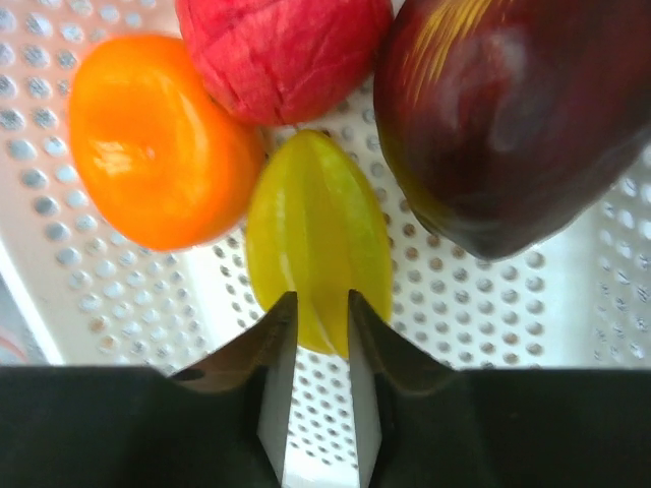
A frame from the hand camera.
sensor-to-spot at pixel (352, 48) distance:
11.7 centimeters
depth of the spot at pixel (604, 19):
8.2 centimeters
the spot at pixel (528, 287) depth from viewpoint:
17.9 centimeters
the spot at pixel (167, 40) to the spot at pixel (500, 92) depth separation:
5.4 centimeters
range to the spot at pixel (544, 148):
9.3 centimeters
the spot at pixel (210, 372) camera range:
7.4 centimeters
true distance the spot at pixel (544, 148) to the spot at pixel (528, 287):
10.3 centimeters
